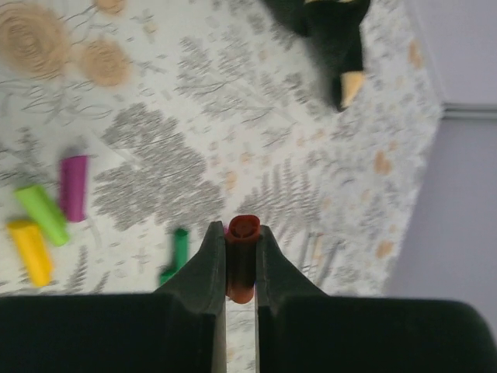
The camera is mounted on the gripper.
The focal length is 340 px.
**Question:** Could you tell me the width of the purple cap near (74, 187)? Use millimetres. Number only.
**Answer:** 17

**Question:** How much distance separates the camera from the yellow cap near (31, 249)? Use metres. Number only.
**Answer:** 0.188

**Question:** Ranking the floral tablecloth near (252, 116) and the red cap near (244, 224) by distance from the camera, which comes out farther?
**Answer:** floral tablecloth

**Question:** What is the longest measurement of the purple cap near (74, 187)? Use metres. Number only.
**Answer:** 0.041

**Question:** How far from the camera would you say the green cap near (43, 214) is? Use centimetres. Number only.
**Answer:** 18.9

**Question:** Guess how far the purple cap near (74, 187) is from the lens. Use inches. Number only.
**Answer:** 7.9

